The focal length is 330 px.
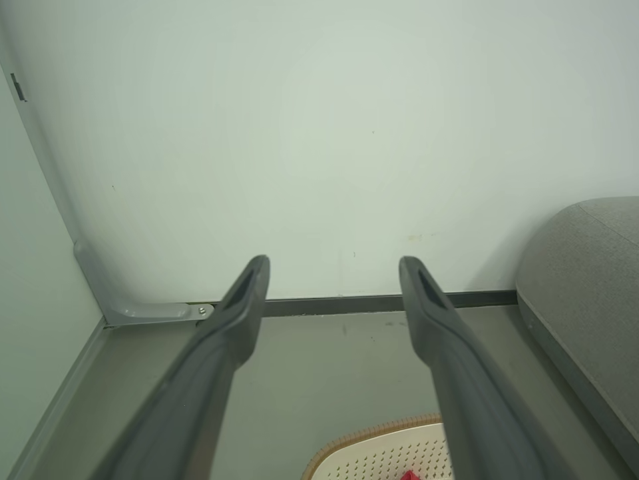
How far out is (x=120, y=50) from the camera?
46.8cm

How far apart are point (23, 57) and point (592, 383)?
100.0cm

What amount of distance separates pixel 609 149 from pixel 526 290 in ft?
1.038

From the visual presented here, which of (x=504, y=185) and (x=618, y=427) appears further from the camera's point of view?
(x=504, y=185)

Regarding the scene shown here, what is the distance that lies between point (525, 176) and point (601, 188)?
186 millimetres

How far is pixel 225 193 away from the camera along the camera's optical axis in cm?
58.9

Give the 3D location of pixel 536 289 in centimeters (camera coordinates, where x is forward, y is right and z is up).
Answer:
(61.6, 43.6, -9.9)

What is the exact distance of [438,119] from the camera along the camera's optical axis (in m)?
0.547

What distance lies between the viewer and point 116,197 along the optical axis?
575 mm

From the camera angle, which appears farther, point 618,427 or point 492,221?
point 492,221

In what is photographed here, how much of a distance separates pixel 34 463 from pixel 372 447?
0.477 m

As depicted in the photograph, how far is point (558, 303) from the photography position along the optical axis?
1.836ft

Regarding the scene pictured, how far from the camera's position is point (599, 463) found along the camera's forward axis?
47.4 cm

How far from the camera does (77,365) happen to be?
21.37 inches

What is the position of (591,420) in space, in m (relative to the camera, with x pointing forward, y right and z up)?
(0.531, 0.497, -0.329)

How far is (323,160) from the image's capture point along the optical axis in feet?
1.876

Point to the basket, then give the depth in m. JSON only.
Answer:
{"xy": [375, 453], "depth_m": 0.395}

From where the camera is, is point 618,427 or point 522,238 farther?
point 522,238
